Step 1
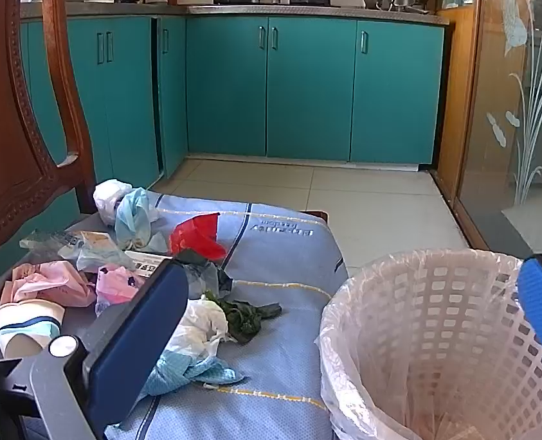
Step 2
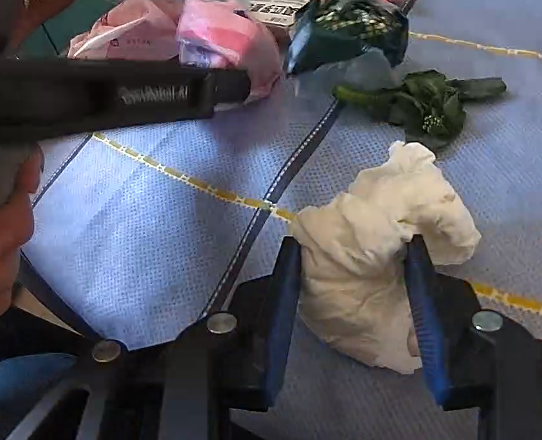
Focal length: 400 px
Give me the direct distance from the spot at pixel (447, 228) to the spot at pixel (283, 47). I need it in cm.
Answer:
17.7
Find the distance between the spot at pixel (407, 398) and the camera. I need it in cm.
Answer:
12.3
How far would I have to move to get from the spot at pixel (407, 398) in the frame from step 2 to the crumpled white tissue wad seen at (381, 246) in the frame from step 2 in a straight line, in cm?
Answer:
5.9
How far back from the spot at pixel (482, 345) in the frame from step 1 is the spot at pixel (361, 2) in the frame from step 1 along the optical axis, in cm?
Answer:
150.8
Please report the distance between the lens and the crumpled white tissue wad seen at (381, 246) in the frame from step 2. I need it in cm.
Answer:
11.2
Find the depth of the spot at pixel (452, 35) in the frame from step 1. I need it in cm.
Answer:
158.4
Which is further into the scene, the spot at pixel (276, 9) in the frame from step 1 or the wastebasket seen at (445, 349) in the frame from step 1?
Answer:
spot at pixel (276, 9) in the frame from step 1
